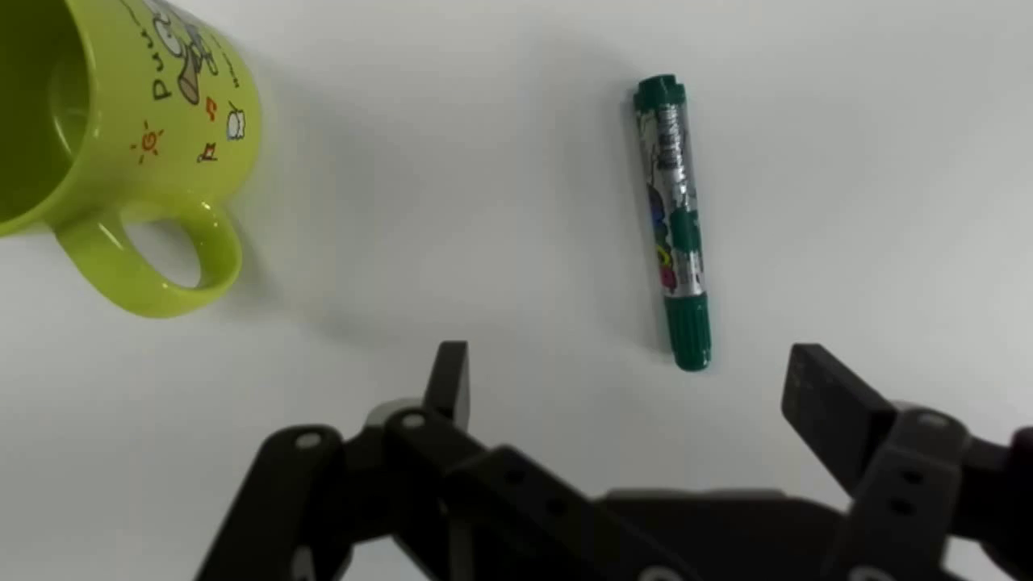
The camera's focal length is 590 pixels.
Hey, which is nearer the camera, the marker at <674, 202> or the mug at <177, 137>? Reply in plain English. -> When the marker at <674, 202> and the mug at <177, 137> are compared by distance to the camera, the closer is the mug.
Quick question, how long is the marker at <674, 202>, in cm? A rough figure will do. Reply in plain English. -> Along its longest axis, the marker at <674, 202> measures 12 centimetres.
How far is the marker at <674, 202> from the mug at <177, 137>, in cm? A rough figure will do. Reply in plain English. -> The mug at <177, 137> lies at a distance from the marker at <674, 202> of about 17 centimetres.
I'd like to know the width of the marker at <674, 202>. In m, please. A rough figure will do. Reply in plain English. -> The marker at <674, 202> has a width of 0.02 metres.
